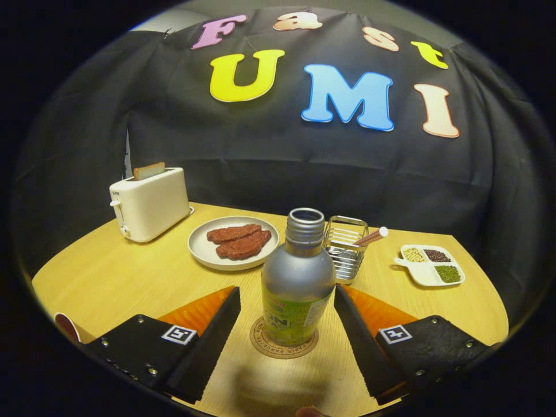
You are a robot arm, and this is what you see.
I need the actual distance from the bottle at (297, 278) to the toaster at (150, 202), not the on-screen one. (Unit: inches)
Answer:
17.9 in
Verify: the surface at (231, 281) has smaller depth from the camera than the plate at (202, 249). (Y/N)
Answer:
Y
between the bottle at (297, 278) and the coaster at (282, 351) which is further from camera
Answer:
The coaster
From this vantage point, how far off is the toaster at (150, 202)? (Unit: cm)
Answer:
40.8 cm
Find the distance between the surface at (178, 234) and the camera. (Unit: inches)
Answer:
17.5 in
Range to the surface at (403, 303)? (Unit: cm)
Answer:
22.0 cm
